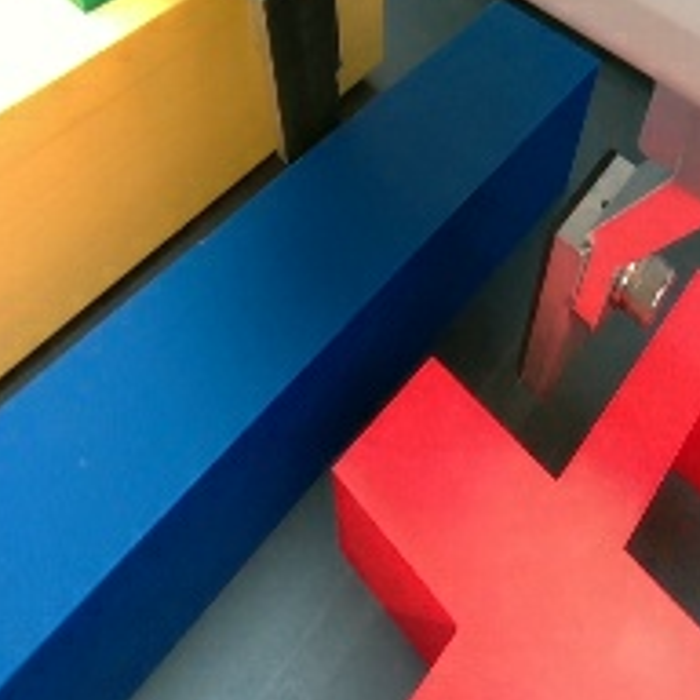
pixel x=20, y=133 z distance from camera: 5 inches
pixel x=661, y=377 depth (from camera): 5 inches
pixel x=548, y=494 z distance from camera: 4 inches
pixel x=508, y=216 depth estimate: 6 inches
estimated 3D distance, pixel x=548, y=494 to pixel x=20, y=133: 5 inches
camera depth of pixel x=92, y=435: 4 inches
